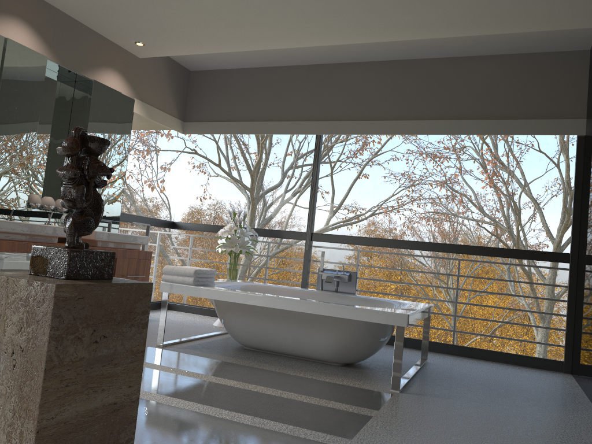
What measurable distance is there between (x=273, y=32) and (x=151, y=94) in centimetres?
189

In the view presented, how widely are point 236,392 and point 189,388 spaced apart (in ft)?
0.88

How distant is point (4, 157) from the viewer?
13.6 ft

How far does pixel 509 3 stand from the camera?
3.73 metres

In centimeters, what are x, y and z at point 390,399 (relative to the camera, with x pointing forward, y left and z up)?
(310, -57, -111)

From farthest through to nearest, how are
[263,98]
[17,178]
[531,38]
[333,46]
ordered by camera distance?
[263,98] > [333,46] > [531,38] > [17,178]

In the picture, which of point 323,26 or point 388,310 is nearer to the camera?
point 388,310

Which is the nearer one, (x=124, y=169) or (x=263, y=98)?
(x=124, y=169)

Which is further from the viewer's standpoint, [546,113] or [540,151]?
[540,151]

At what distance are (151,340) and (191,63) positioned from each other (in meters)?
3.51

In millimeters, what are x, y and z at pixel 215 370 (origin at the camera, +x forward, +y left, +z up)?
(3392, 534, -1019)

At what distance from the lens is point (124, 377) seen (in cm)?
129

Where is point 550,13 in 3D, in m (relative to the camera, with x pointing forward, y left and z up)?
(3.81, -1.89, 1.51)

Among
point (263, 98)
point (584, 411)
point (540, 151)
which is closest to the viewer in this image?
point (584, 411)

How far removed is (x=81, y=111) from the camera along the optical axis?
4.98m

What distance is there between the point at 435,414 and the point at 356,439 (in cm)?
74

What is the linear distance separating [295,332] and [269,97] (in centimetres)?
313

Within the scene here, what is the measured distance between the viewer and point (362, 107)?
5.58m

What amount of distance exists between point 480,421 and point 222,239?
339 cm

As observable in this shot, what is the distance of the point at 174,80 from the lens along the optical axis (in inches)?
244

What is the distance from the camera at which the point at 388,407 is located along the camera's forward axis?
292 centimetres

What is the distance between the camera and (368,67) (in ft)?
18.4

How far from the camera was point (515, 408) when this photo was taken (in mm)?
3197
